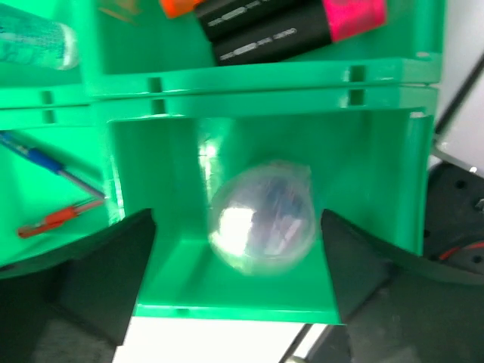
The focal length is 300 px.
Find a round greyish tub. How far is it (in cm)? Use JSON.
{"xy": [261, 215], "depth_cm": 16.3}
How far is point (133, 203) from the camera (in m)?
0.159
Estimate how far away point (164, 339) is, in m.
0.272
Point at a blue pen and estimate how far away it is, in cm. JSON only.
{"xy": [53, 162], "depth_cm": 23.4}
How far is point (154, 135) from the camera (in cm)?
18.8
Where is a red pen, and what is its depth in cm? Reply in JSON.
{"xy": [57, 219], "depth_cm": 24.9}
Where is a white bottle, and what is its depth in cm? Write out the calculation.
Position in the image: (34, 41)
Edges: (34, 66), (41, 16)
Size in pixels = √((41 - 34)² + (66 - 16)²) = 50 px
True size ≈ 3.2 cm
Depth = focal length · true size / size in pixels = 300 · 3.2 / 50 = 19.2 cm
